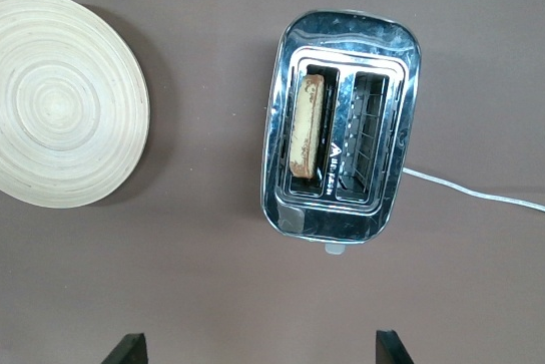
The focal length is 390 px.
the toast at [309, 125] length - 4.0 in
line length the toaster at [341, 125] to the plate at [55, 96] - 17.5 in
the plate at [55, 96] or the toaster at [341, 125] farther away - The plate
